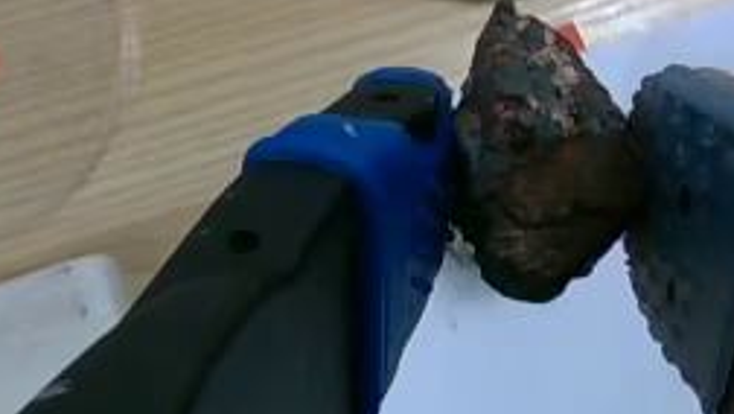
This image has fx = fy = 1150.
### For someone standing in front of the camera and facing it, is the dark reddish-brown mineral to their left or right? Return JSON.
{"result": "left"}

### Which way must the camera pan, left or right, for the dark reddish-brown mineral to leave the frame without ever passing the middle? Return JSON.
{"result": "left"}

